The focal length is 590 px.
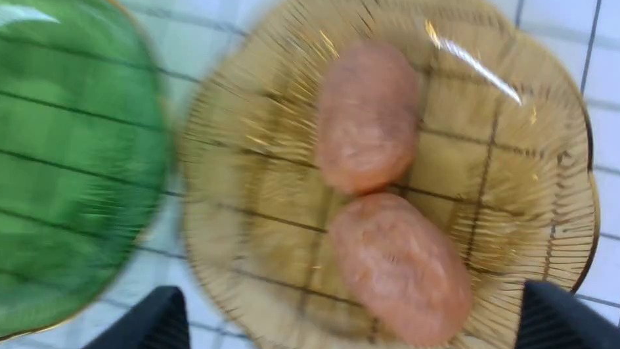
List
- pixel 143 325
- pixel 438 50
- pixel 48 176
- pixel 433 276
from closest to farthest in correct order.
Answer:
pixel 143 325
pixel 433 276
pixel 438 50
pixel 48 176

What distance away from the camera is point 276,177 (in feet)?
1.30

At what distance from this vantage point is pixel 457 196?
0.38 meters

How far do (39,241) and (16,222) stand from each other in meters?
0.02

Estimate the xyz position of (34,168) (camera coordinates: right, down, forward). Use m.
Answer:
(-0.190, -0.004, 0.421)

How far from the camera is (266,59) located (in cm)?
38.4

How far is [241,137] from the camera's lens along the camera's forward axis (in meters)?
0.40

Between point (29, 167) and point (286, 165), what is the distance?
0.589 ft

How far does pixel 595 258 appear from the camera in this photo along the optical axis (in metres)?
0.36

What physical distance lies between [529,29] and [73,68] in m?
0.31

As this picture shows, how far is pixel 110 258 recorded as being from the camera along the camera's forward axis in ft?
1.28

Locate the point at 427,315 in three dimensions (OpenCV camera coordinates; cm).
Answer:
(6.4, 7.6, 32.0)

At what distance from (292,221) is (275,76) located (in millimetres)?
96

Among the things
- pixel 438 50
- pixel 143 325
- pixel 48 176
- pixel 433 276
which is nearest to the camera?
pixel 143 325

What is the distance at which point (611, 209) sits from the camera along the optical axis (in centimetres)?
36.5

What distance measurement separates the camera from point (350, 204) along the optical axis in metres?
0.35

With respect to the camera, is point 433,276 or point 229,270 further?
point 229,270

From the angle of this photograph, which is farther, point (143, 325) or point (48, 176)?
point (48, 176)

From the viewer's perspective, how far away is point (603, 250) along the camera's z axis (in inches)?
14.26

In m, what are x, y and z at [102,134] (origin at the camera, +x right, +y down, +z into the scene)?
(-0.143, -0.028, 0.417)

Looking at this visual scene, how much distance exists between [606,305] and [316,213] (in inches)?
7.36

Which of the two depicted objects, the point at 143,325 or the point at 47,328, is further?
the point at 47,328

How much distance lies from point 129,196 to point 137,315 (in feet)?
1.04
